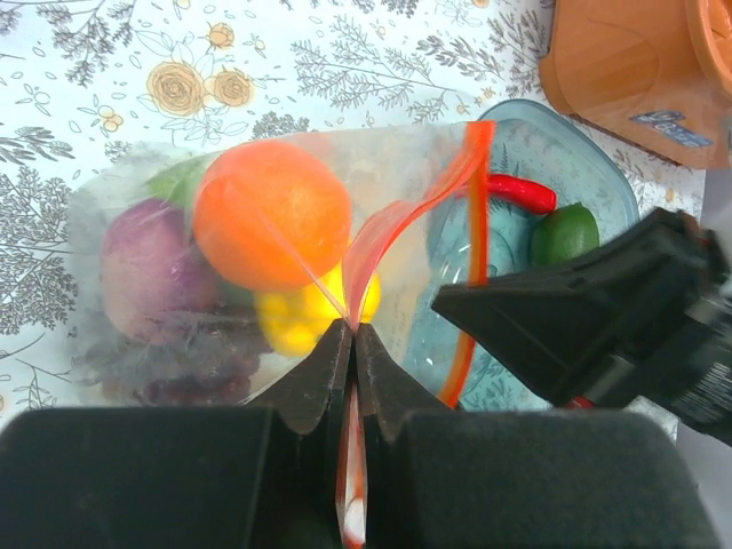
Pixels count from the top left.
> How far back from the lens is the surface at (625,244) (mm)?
207 millimeters
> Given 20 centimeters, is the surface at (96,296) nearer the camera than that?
No
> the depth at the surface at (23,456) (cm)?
3.1 centimeters
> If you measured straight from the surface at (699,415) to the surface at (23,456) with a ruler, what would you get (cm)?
24.7 centimeters
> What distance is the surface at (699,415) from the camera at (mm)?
197 millimeters
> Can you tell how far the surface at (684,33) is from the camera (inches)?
13.9 inches
